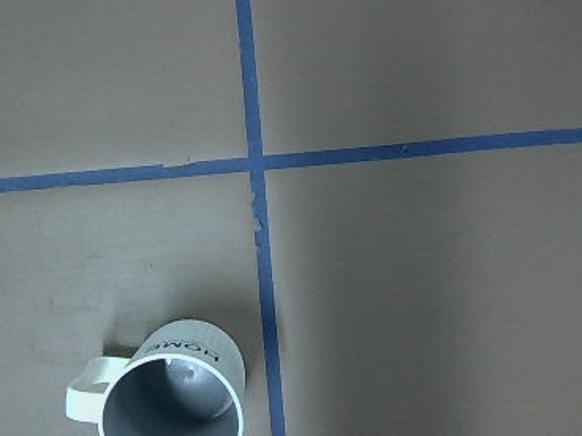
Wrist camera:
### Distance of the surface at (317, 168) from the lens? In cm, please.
About 50.3 centimeters.

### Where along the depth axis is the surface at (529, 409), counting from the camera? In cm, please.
About 52.3 centimeters.

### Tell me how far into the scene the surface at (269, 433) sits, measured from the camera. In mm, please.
About 522 millimeters.

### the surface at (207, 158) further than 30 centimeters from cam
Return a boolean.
True

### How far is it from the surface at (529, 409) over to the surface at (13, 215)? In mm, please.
About 383 millimeters.

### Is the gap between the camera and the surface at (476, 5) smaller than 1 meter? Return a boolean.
True

